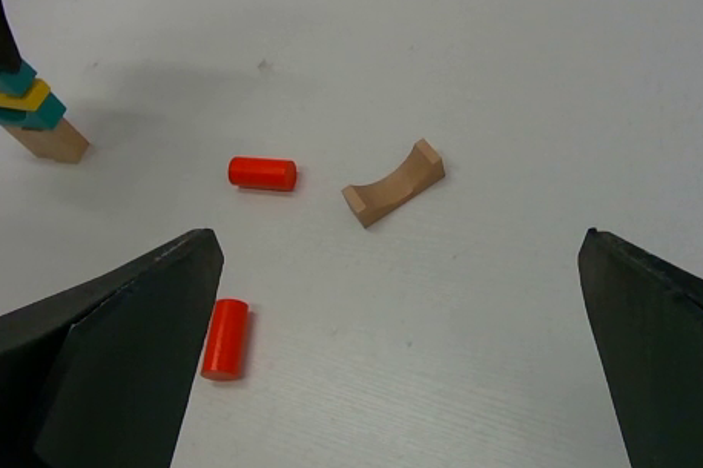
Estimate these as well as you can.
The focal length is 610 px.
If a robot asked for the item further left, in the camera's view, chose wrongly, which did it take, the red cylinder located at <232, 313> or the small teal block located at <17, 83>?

The red cylinder.

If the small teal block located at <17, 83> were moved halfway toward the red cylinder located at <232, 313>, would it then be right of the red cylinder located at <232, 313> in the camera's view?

No.

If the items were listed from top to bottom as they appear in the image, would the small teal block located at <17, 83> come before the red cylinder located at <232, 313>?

Yes.

